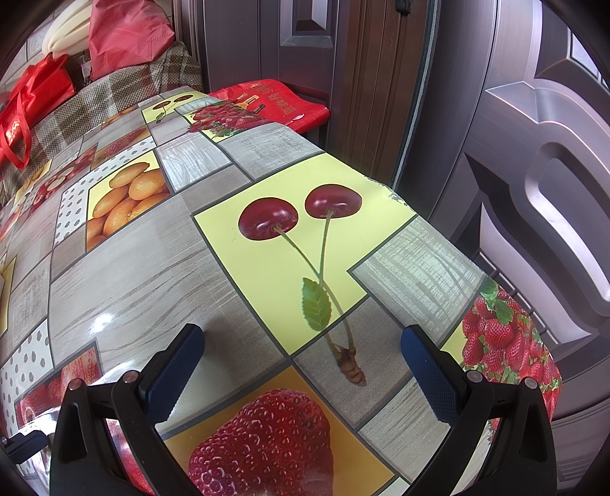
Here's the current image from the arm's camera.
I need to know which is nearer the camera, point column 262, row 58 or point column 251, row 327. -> point column 251, row 327
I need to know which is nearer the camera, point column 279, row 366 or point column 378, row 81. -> point column 279, row 366
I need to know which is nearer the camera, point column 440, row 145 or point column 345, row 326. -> point column 345, row 326
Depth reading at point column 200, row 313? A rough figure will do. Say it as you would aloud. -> twelve centimetres
